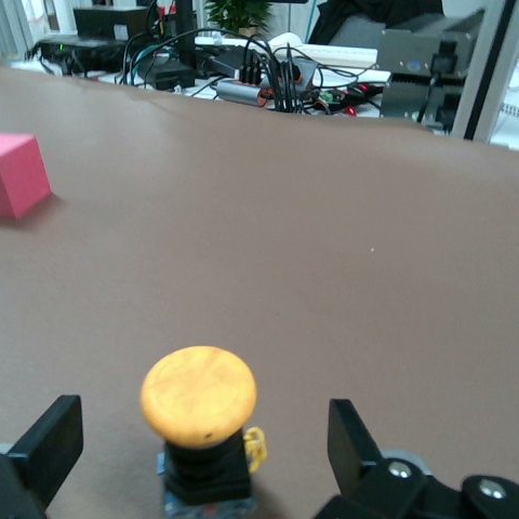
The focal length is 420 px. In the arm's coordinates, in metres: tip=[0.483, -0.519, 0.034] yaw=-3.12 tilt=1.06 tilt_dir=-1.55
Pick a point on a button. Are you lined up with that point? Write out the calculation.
Button: pixel (200, 416)
Going straight down, the gripper lands at: (206, 422)
Offset right in the image ≈ 0.002 m
Offset up in the image ≈ -0.021 m
Image right, in the arm's axes = (cos(yaw), sin(yaw)) = (cos(-3.12), sin(-3.12)) = (-1.000, -0.022)
Image up, in the arm's axes = (-sin(yaw), cos(yaw)) = (0.022, -1.000)
Move = offset right · image right + offset up · image up = 0.002 · (-1.000, -0.022) + (-0.021) · (0.022, -1.000) = (-0.002, 0.021) m
Target = tip + move = (0.483, -0.519) + (-0.002, 0.021) = (0.481, -0.498) m
Distance to move = √((-0.002)² + 0.021²) = 0.021 m
Lined up (within 0.02 m)? 0.021 ≥ 0.02, so no
